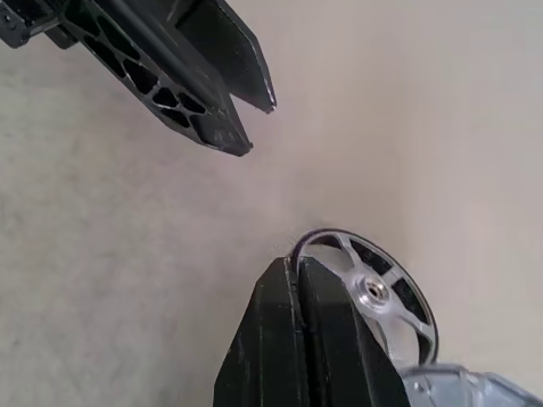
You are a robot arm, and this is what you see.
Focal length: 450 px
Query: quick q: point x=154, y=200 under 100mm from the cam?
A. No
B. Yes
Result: A
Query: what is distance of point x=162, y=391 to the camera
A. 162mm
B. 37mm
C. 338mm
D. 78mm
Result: A
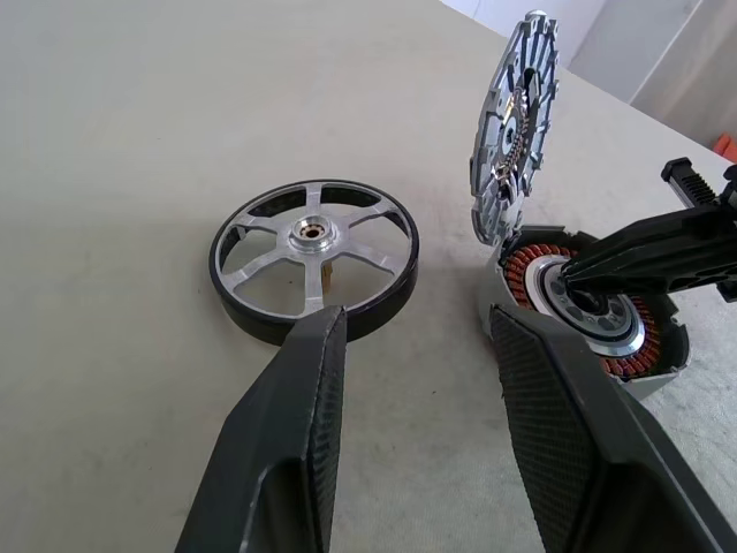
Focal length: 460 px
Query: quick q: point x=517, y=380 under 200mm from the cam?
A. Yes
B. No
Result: A
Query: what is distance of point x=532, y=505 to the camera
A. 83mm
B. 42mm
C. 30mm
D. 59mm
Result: A
